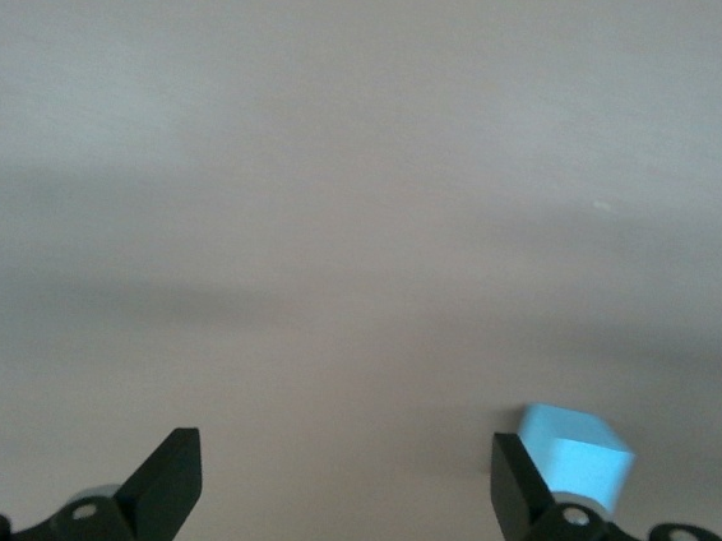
Find the depth of the spot at (13, 235).
39.5 cm
Need depth of the spot at (475, 118) from the camera.
37.5 cm
Measure the straight-line distance from the spot at (458, 477) to the spot at (130, 498).
36.8 cm
The spot at (44, 207) or the spot at (130, 498), which one's closer?
the spot at (130, 498)
Camera distance of the spot at (458, 477)?
43.2 cm
dist the spot at (13, 235) to the spot at (475, 118)?
37.2 cm
how far away is the spot at (109, 289) from the camera in this shot
40.3 cm
